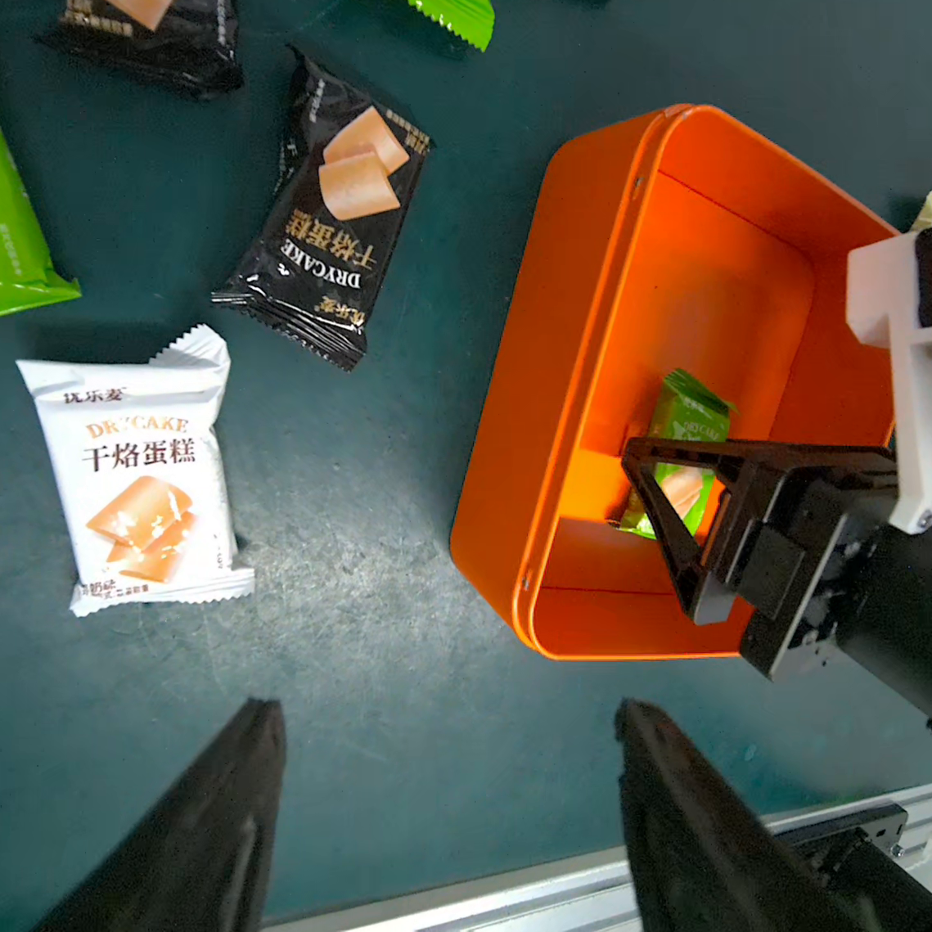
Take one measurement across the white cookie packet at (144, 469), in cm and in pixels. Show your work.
Actual size ≈ 7.0 cm
Endpoints: (124, 365), (170, 599)
Apparent size = √((170 − 124)² + (599 − 365)²) = 238 px
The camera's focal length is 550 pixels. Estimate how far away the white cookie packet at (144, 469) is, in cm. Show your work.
Depth = focal length × actual size / apparent size = 550 × 7.0 / 238 = 16.2 cm
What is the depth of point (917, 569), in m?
0.164
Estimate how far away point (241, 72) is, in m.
0.166
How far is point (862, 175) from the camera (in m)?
0.293
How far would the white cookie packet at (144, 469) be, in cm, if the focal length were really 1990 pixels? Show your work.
Depth = focal length × actual size / apparent size = 1990 × 7.0 / 238 = 58.5 cm
